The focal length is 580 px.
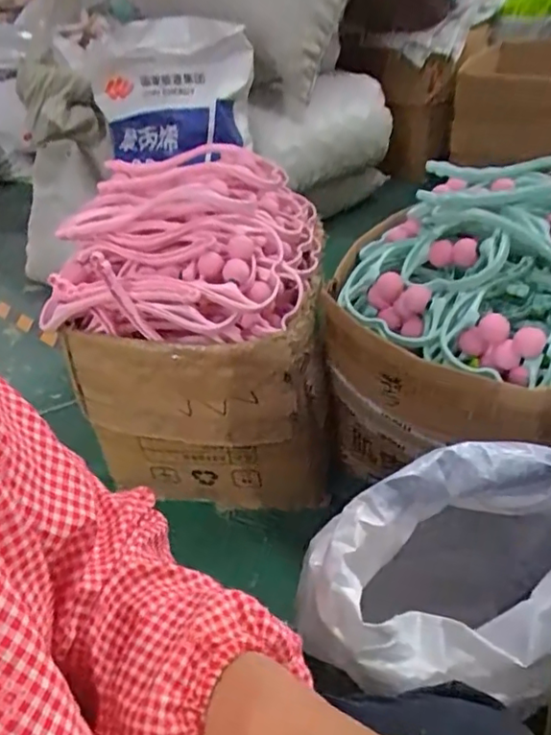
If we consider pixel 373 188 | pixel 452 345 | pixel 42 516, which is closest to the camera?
pixel 42 516

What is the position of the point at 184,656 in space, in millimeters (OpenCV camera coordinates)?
(-43, 136, 272)

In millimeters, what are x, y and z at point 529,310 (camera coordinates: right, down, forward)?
(422, -95, 964)

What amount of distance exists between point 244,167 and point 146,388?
47.1 cm

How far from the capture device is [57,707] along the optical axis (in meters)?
0.217

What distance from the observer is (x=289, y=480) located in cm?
112.0

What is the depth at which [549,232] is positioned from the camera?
0.879 m

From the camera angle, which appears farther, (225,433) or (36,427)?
(225,433)

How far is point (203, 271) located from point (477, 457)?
1.815 ft

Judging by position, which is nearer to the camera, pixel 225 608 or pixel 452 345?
pixel 225 608

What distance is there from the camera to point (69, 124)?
1949 millimetres

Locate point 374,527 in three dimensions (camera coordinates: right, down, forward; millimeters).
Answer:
(103, 166, 605)

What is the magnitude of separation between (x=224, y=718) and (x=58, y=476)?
13.9cm

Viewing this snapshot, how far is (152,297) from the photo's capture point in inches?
36.59

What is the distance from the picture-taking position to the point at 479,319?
2.711 feet

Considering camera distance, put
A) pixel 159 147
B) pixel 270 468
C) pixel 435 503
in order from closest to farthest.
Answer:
1. pixel 435 503
2. pixel 270 468
3. pixel 159 147

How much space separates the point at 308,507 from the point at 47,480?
36.55 inches

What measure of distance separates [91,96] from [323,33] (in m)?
0.845

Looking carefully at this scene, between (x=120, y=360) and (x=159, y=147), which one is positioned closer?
(x=120, y=360)

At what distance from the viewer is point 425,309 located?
2.940 ft

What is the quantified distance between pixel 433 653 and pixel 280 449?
0.521m

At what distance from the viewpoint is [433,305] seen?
0.879m

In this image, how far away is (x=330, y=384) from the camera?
1087 millimetres
